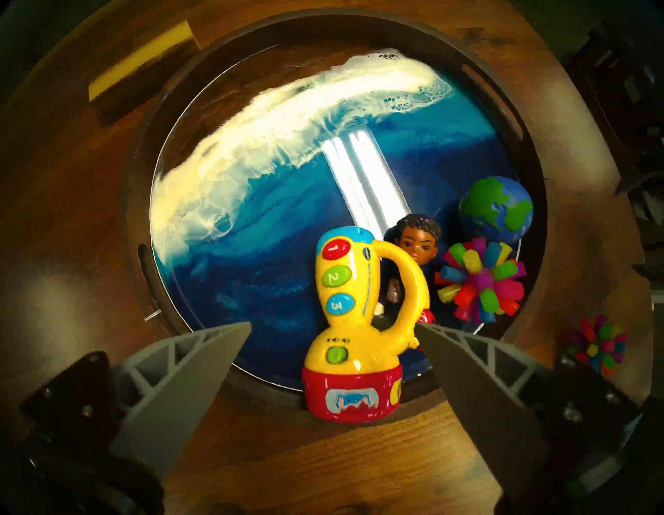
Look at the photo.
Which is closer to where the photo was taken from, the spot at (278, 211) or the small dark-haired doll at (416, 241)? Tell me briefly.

Going with the small dark-haired doll at (416, 241).

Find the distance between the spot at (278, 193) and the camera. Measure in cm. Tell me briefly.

Looks like 24.9cm.

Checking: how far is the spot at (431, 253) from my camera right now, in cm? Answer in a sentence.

It's roughly 20.7cm from the lens.

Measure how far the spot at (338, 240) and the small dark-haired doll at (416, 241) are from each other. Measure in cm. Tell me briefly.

roughly 6.4cm

